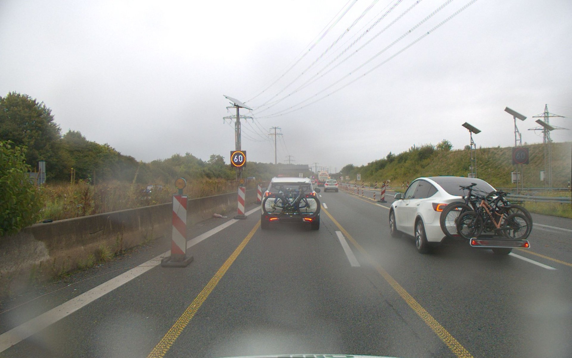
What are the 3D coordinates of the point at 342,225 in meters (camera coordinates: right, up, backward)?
(1.70, -1.58, -15.94)

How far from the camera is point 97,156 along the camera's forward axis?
2911 inches

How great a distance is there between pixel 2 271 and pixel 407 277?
18.9 ft

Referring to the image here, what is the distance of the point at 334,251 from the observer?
10.2 meters

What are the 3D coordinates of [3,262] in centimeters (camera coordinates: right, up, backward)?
(-365, -105, -610)

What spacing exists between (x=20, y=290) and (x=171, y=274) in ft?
7.17

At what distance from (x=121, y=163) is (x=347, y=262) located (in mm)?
75197

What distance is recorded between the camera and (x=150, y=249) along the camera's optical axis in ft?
33.9

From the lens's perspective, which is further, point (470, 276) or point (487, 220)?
point (487, 220)

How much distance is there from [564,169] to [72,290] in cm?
6327

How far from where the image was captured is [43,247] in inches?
277

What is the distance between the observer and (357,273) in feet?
26.1

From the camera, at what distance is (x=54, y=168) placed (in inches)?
2535

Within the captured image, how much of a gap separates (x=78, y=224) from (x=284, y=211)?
6.36m

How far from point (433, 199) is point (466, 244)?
1.58 meters

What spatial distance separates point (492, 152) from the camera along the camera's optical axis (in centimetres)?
7466

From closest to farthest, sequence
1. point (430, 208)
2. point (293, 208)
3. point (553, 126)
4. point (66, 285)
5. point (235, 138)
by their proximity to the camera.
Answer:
point (66, 285)
point (430, 208)
point (293, 208)
point (235, 138)
point (553, 126)

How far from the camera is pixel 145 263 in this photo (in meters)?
8.54

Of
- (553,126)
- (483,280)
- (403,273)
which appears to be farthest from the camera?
(553,126)

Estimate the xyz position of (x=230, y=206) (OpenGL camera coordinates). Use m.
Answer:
(-2.85, -1.37, -22.91)

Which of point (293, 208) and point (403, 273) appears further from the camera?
point (293, 208)

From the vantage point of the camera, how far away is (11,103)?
201 feet

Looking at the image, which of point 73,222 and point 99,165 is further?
point 99,165
